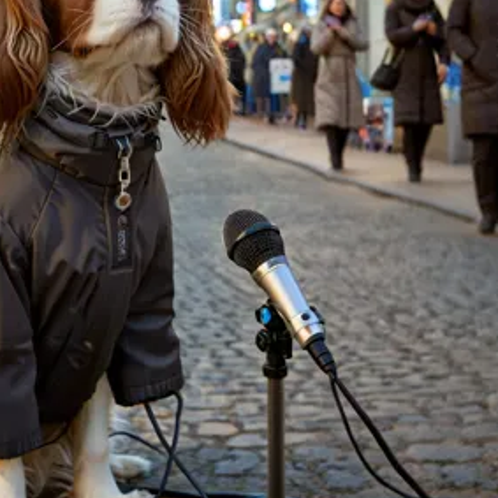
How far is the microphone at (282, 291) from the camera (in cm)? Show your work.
Opposite edges: (223, 225), (335, 366)
Physical size across the line of sight: about 31.9 cm
Apparent size = sqrt((335 - 223)^2 + (366 - 225)^2) = 180 px
Focal length: about 1450 px
Depth = focal length * physical size / apparent size = 1450 * 31.9 / 180 = 257.0 cm
